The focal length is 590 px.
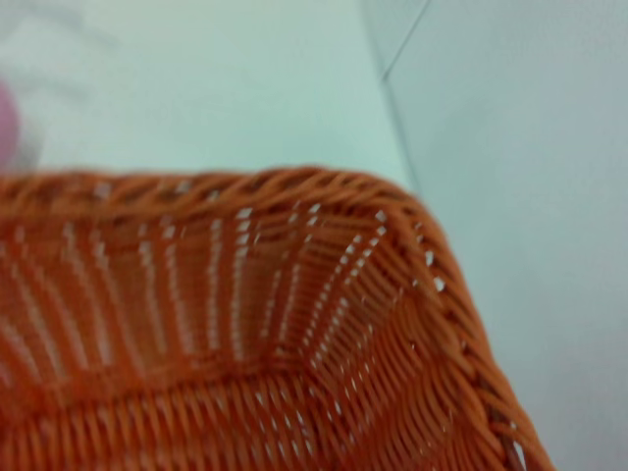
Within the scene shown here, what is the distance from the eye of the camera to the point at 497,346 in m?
0.336
